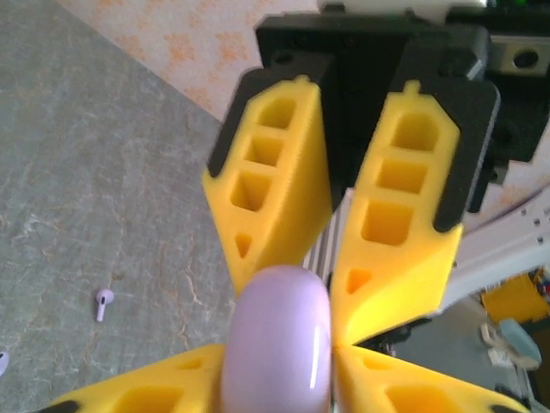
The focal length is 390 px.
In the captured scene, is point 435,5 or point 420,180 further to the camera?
point 435,5

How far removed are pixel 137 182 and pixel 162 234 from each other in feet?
0.259

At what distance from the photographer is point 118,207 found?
46.2cm

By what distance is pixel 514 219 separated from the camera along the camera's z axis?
39.2 cm

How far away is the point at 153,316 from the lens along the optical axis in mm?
413

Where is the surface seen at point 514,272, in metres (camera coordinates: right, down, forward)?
(0.246, 0.068, 0.390)

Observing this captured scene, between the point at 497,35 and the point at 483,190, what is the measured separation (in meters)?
0.051

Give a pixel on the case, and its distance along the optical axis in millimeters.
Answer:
[277,355], 64 millimeters

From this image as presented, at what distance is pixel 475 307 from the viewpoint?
2.853 ft

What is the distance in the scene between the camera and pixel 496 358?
2.584 ft

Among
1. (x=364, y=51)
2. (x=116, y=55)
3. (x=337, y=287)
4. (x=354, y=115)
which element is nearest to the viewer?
(x=337, y=287)

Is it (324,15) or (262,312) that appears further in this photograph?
(324,15)

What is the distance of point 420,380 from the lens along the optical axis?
0.222 ft

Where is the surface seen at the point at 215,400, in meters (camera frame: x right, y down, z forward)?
(-0.011, 0.034, 0.067)

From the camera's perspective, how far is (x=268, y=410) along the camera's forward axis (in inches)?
2.43

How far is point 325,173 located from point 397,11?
5.5 centimetres

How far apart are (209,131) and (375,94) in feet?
1.794

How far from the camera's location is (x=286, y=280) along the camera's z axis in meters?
0.074
